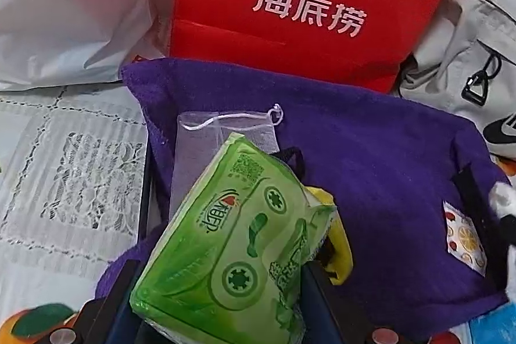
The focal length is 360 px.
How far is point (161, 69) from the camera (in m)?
0.26
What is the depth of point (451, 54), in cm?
30.8
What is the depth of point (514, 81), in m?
0.29
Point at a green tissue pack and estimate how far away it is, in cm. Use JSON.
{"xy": [233, 262], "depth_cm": 10.1}
